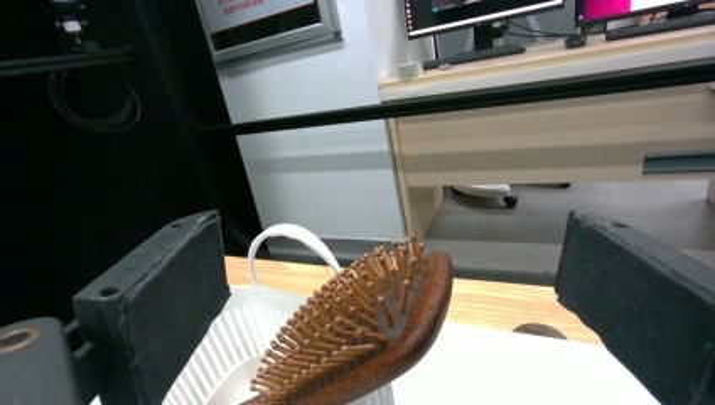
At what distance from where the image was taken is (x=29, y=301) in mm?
1112

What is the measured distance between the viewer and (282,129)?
1200 mm

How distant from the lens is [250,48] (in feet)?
4.743

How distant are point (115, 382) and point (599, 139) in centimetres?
136.8

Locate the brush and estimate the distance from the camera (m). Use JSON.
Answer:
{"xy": [371, 336], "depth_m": 0.142}

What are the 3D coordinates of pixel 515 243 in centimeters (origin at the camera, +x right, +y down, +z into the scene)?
(65.7, 17.2, 151.2)

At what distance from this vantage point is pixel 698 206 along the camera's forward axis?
1486mm

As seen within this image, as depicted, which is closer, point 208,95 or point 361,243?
point 208,95

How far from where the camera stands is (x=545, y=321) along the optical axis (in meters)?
0.354

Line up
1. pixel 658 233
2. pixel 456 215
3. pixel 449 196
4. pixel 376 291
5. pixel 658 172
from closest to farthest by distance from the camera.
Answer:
pixel 376 291, pixel 658 172, pixel 658 233, pixel 456 215, pixel 449 196

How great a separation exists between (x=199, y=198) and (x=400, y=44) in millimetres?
1048

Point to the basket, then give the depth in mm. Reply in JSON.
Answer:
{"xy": [220, 358], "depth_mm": 294}

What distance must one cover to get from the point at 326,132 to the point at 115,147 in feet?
2.536

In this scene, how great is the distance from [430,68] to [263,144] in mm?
782

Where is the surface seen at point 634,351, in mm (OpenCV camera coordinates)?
(56, 30, 73)

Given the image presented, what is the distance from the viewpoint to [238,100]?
5.196ft

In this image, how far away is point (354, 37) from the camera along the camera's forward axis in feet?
4.210

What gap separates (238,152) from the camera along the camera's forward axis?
1.421 m
